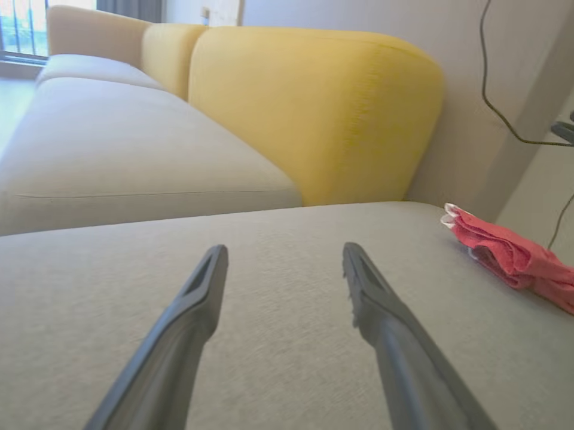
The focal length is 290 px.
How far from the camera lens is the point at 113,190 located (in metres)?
0.462

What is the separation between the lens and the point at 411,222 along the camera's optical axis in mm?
499

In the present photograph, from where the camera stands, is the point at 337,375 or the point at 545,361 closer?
the point at 337,375

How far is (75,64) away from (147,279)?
1806 millimetres

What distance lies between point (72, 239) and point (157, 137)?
1.421 ft

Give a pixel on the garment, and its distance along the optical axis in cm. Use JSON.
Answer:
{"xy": [522, 262], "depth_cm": 33.0}

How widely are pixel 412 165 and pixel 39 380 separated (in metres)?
0.801

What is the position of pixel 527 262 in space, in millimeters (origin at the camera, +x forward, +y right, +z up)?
(327, 274, -54)

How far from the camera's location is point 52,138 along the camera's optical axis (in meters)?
0.545

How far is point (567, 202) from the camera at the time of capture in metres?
0.685

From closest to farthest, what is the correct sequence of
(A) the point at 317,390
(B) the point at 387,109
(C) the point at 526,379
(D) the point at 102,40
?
(A) the point at 317,390
(C) the point at 526,379
(B) the point at 387,109
(D) the point at 102,40

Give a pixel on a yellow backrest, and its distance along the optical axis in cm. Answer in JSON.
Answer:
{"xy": [312, 107], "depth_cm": 69.1}

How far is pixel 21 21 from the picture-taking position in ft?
8.493

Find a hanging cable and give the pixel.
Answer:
[497,107]

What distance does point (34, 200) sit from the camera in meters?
0.407

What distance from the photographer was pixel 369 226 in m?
0.435

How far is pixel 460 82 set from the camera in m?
0.707

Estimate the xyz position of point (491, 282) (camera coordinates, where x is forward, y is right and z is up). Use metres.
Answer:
(0.365, 0.259, -0.085)

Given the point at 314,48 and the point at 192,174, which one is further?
the point at 314,48

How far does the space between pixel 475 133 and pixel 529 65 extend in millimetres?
159
